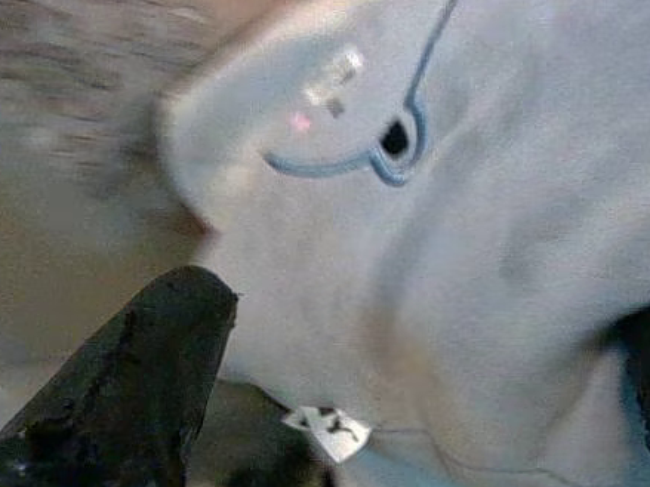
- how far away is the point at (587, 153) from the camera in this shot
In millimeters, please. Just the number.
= 98
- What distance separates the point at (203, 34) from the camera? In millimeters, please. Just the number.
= 452
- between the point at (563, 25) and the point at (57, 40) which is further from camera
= point at (57, 40)
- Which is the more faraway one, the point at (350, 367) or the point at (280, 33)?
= point at (280, 33)
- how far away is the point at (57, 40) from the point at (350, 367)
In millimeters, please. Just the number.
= 326
